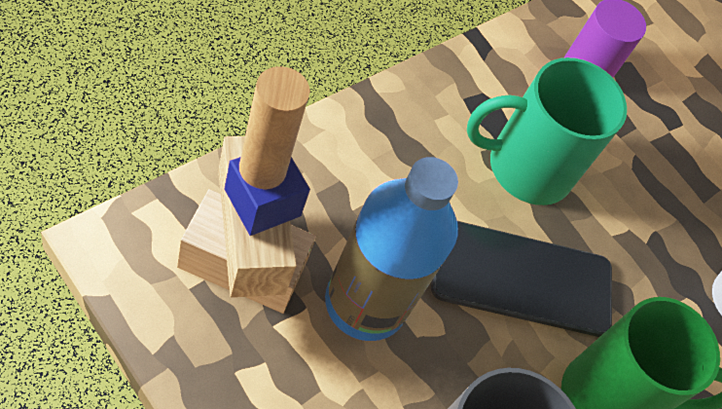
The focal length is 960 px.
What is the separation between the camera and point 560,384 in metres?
0.735

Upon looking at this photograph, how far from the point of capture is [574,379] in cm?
71.1

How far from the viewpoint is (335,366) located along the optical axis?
0.702 metres

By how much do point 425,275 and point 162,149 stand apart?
1170mm

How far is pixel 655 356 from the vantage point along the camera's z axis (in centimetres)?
72.0

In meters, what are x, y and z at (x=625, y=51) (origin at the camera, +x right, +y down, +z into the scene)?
(0.231, -0.134, 0.842)

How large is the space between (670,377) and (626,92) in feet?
0.996

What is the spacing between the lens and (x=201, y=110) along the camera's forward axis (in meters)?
1.780

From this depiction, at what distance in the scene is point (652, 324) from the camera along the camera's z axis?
2.285 ft

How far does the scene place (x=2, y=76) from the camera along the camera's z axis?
67.82 inches

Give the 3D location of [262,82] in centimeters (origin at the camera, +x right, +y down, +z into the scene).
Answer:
(-5.6, -6.9, 54.4)

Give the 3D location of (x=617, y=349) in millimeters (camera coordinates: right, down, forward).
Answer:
(174, 98, 650)

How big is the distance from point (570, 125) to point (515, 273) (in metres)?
0.147

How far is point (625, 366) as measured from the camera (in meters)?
0.643

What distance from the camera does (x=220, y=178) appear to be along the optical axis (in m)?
0.698

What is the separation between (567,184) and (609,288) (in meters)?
0.091
